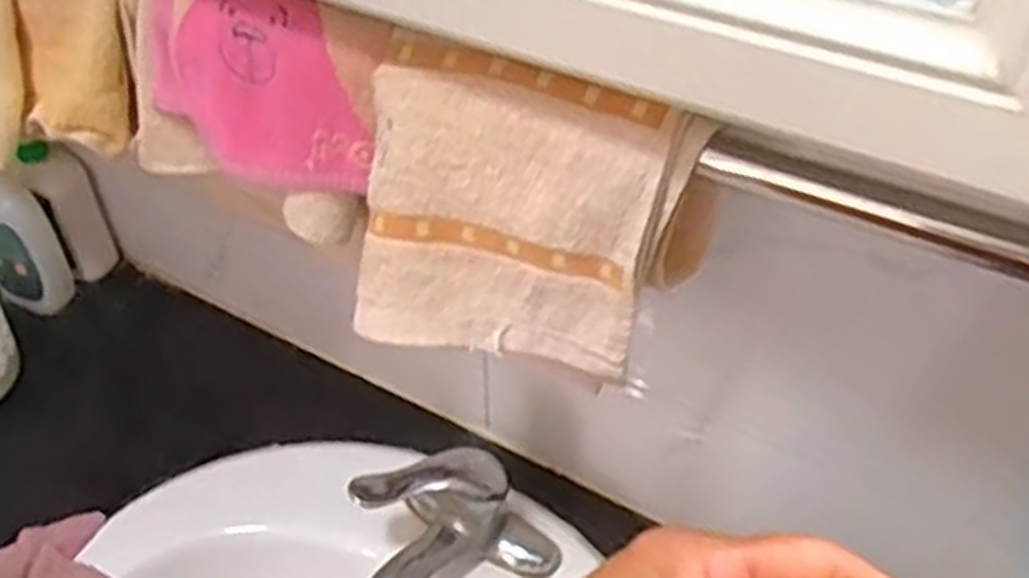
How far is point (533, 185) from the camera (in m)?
0.487
